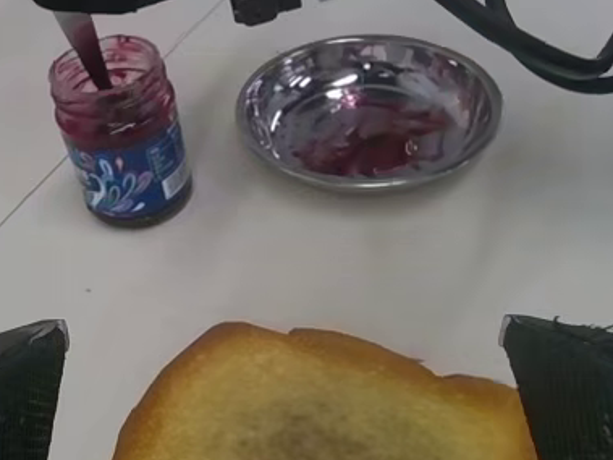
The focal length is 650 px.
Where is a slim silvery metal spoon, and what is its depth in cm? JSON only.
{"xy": [93, 52], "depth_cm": 27.7}
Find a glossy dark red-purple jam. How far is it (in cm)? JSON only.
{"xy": [117, 135], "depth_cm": 28.6}
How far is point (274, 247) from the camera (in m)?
0.313
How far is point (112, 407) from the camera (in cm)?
26.2
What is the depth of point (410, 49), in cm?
37.0
